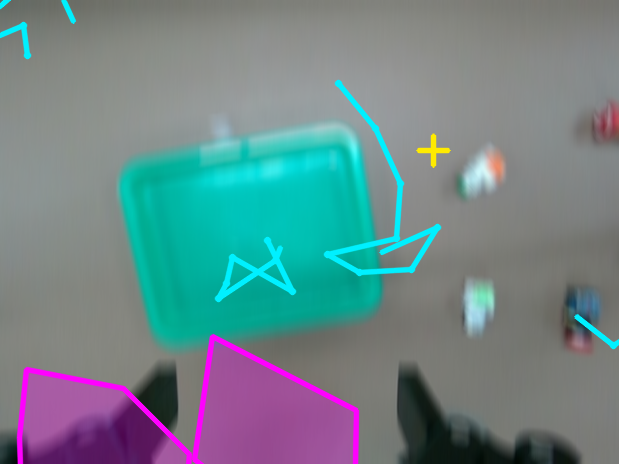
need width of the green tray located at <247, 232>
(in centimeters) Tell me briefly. It's about 33.0 cm across.
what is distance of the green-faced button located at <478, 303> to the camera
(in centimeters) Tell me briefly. About 53.5 cm.
